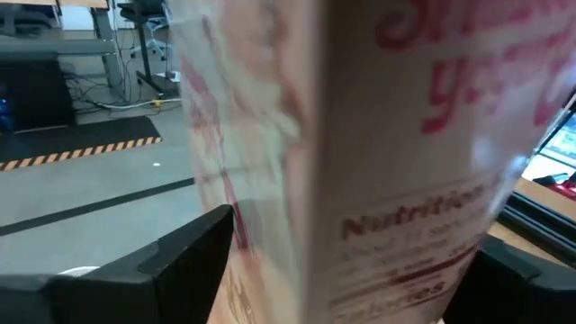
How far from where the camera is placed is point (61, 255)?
1.222m

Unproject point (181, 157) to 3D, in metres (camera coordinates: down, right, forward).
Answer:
(-0.046, -0.719, 1.910)

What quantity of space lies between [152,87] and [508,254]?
3.030 meters

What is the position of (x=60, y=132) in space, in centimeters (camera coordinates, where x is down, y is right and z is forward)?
(-22.7, -161.5, 202.2)

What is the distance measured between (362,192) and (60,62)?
296.1 cm

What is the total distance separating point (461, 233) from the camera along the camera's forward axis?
61 millimetres

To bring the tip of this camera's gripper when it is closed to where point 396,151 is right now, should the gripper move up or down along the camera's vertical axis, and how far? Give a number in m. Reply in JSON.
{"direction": "up", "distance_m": 0.021}

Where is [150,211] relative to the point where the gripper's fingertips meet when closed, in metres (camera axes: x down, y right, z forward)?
(0.220, -0.725, 1.371)

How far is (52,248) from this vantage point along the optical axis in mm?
1243

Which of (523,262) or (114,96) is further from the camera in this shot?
(114,96)

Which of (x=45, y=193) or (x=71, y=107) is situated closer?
(x=45, y=193)

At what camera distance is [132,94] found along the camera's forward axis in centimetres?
262.9

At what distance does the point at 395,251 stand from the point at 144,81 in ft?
10.611

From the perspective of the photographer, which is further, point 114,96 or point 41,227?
point 114,96

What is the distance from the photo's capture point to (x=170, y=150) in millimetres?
1968

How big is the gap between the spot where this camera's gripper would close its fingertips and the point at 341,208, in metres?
0.059

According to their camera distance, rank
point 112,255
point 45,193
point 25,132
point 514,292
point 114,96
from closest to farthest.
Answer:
point 514,292
point 112,255
point 45,193
point 25,132
point 114,96

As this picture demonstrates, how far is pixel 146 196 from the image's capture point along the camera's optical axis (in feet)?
5.162

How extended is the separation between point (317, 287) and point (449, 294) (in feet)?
0.122

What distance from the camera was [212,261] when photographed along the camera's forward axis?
0.086 m

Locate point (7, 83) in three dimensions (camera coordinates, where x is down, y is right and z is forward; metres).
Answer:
(-0.532, -1.842, 1.880)

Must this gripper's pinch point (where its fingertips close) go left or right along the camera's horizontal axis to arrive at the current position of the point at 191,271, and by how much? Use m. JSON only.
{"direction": "left", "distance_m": 0.035}

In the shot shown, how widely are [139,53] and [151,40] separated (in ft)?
0.764

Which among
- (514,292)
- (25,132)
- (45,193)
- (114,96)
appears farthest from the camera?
(114,96)

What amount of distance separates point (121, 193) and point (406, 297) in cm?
178.2

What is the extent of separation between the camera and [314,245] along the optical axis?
55mm

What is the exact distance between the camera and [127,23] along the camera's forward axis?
9.202 feet
